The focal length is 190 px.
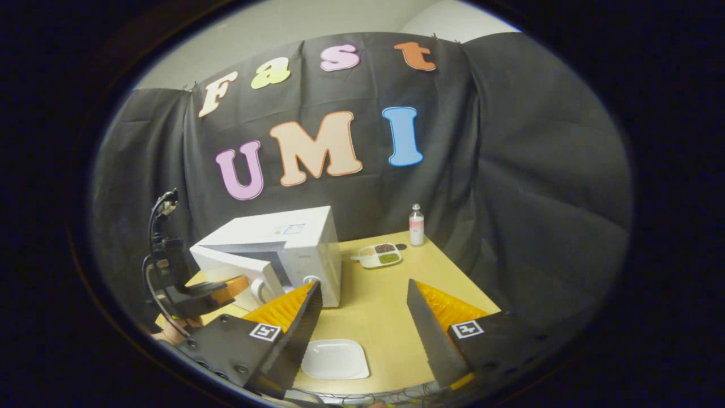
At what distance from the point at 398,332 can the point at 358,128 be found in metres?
0.812

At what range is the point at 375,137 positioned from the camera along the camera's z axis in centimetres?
71.2

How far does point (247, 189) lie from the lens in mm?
758

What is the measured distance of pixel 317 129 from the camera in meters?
0.680

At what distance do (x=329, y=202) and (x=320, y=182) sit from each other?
0.108 meters

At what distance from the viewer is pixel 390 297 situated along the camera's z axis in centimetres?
46.1

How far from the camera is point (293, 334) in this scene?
2.61 inches

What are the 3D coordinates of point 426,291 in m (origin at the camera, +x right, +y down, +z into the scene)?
(0.048, 0.071, 0.116)

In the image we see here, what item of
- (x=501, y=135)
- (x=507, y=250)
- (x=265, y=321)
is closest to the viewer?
(x=265, y=321)

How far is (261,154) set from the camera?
698mm

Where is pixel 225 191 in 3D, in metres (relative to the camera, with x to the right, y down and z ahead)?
(-0.735, -0.096, 0.756)

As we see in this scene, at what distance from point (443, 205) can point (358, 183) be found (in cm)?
45.1

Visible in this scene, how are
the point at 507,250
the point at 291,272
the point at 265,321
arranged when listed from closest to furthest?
the point at 265,321, the point at 291,272, the point at 507,250

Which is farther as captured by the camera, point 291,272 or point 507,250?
point 507,250

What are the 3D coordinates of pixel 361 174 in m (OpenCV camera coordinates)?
(-0.005, -0.160, 0.765)

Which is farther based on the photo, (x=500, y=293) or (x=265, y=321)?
(x=500, y=293)

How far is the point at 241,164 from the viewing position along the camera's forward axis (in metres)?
0.715

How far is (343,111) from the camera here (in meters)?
0.664

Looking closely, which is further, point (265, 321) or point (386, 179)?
point (386, 179)

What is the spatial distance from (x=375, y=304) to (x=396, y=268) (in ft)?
0.611

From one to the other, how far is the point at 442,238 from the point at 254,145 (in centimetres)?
110.4

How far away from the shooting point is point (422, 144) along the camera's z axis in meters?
0.739

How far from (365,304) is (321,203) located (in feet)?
1.694
